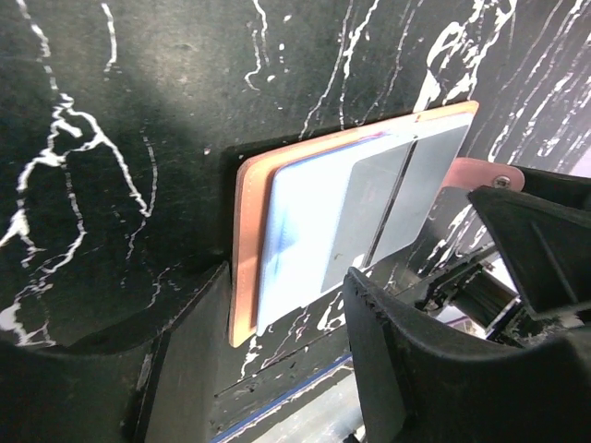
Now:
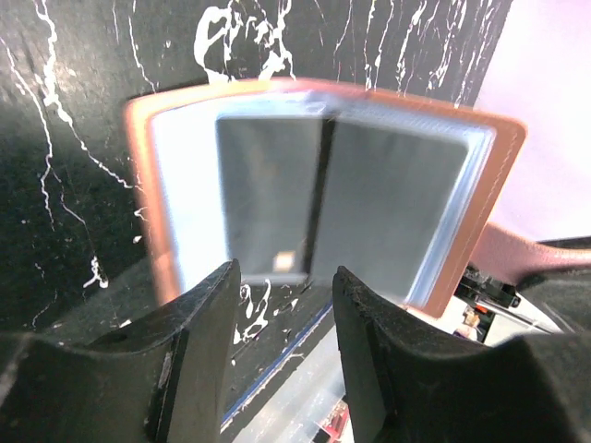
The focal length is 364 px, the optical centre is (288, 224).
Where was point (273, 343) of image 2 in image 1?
[336, 346]
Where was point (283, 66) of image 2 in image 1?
[467, 89]
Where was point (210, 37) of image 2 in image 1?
[443, 45]
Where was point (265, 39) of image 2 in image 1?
[469, 61]
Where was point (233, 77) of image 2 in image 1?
[438, 84]
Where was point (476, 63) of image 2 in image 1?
[577, 146]
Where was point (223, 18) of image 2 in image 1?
[456, 34]
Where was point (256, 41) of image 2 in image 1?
[464, 60]
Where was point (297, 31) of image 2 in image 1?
[489, 63]
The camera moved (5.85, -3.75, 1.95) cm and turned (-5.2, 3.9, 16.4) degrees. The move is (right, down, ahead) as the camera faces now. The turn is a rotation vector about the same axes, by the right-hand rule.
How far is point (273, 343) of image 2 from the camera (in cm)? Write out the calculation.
Same point in image 1: (336, 346)
Lens distortion: small
Corrected for the turn = (336, 346) rotated by (5.2, -3.9, -16.4) degrees = (337, 295)
Parallax in x = 337 - 273 = 64 px
Pixels from centre = 337 - 288 = 49 px
Depth = (focal length * move right - pixels from centre * move ahead) / parallax = (364 * 5.85 - 49 * 1.95) / 64 = (2129.4 - 95.55) / 64 = 2033.85 / 64 = 31.8 cm
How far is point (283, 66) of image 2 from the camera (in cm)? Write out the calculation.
Same point in image 1: (467, 89)
Lens distortion: small
Corrected for the turn = (467, 89) rotated by (5.2, -3.9, -16.4) degrees = (394, 12)
Parallax in x = 394 - 283 = 111 px
Pixels from centre = 394 - 288 = 106 px
Depth = (focal length * move right - pixels from centre * move ahead) / parallax = (364 * 5.85 - 106 * 1.95) / 111 = (2129.4 - 206.7) / 111 = 1922.7 / 111 = 17.3 cm
